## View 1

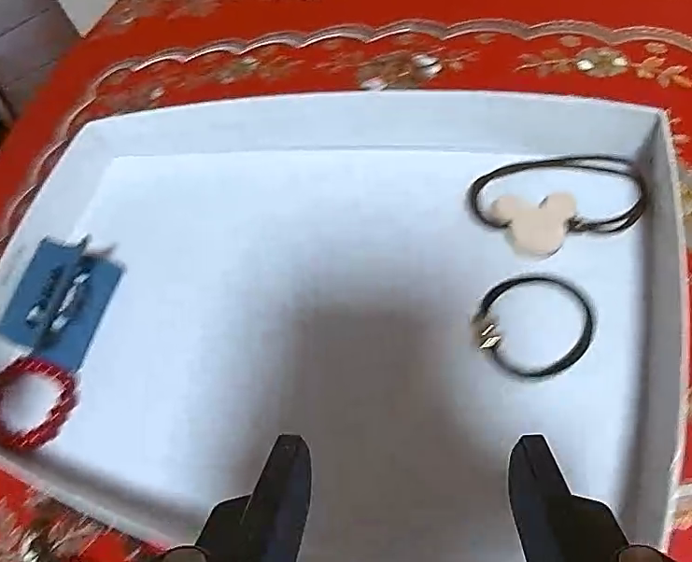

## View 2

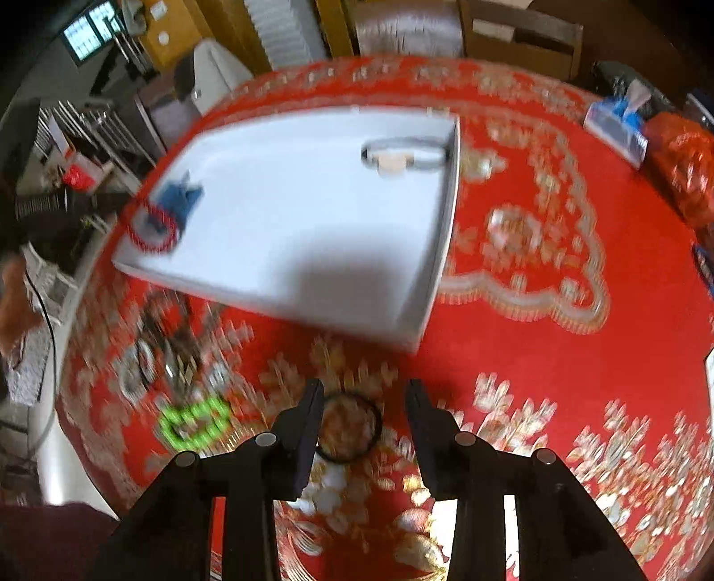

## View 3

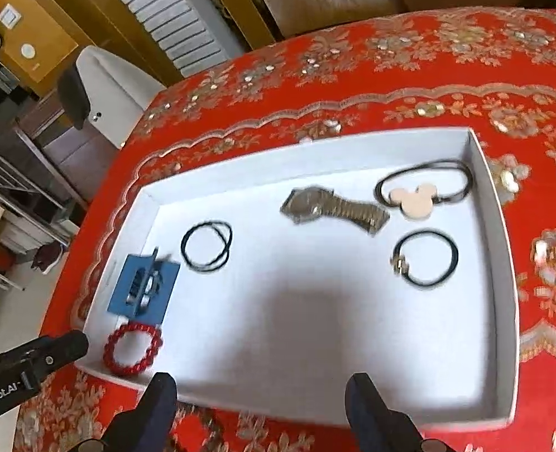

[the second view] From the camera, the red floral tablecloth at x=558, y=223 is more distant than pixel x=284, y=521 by 0.039 m.
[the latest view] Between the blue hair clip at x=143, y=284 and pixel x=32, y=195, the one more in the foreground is the blue hair clip at x=143, y=284.
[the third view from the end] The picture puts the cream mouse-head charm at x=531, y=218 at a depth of 0.232 m.
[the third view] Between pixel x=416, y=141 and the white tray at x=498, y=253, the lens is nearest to the white tray at x=498, y=253.
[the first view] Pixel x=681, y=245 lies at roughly 0.178 m from the camera.
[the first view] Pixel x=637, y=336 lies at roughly 0.198 m from the camera.
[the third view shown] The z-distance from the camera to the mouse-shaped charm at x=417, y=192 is 0.250 m.
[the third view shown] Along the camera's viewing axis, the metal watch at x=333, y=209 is 0.259 m out.
